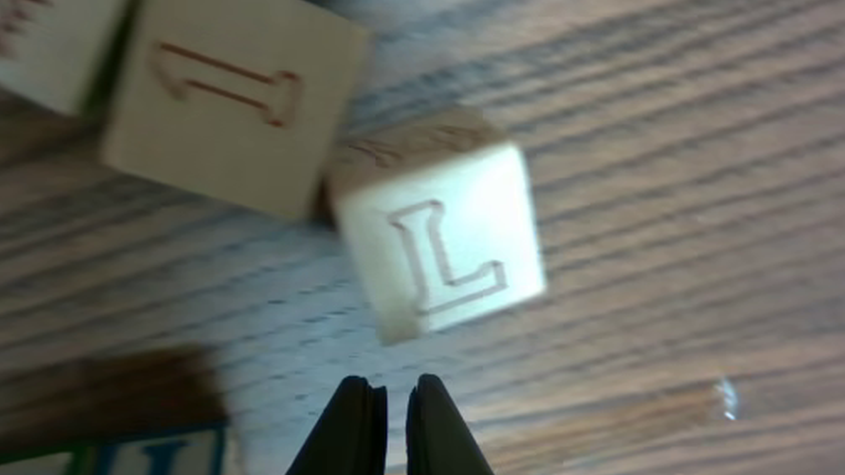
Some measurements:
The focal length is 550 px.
The picture puts the small pale cube at <430, 188> at a depth of 0.08 m.
The small pale cube at <430, 188> is approximately 0.03 m in width.
